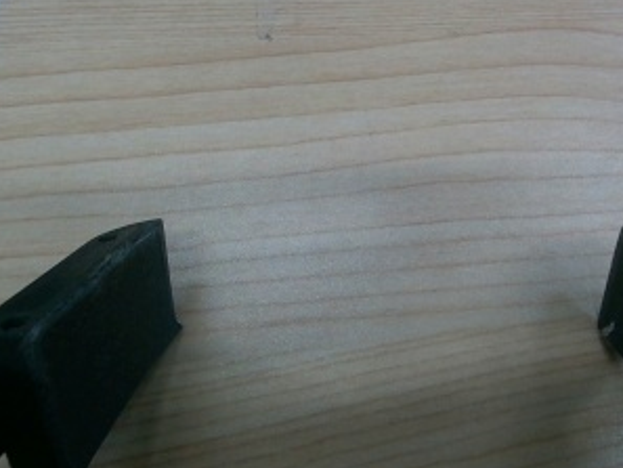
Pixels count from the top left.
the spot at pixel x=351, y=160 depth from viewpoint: 11.4 cm
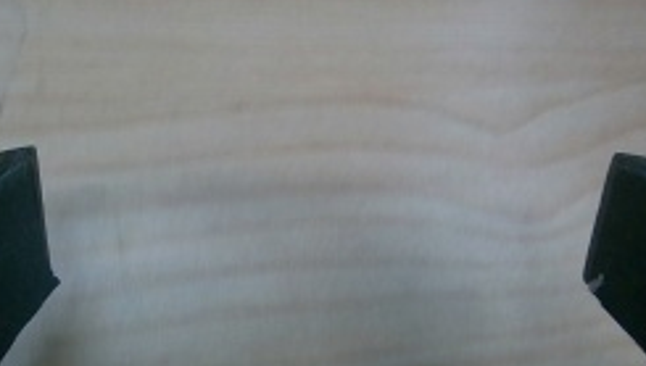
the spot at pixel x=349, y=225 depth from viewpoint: 12.6 cm
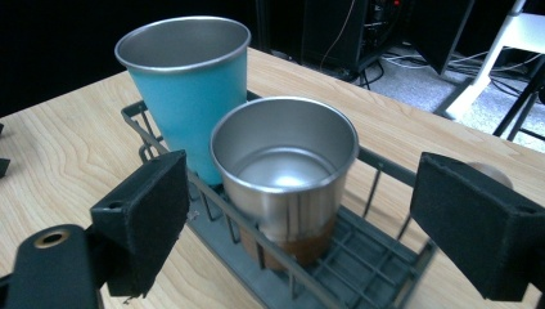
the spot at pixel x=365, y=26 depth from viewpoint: 158.8 cm
